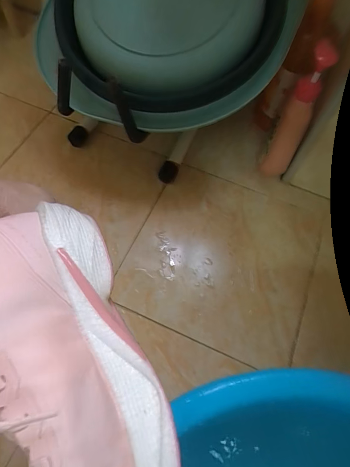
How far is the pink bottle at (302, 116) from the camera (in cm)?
50.8
